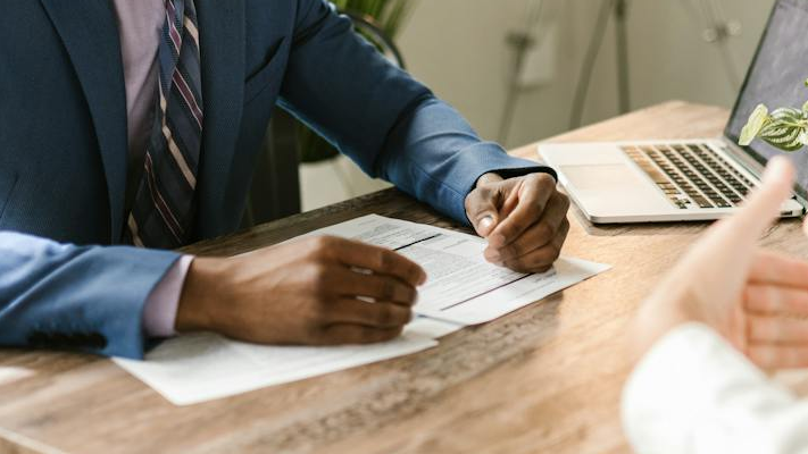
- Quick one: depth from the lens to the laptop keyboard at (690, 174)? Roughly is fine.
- 145 cm
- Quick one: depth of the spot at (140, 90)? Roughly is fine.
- 131 cm
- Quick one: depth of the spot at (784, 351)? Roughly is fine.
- 92 cm
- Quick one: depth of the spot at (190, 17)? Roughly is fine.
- 132 cm
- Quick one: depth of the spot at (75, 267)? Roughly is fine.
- 102 cm
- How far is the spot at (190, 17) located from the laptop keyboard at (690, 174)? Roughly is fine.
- 44 cm
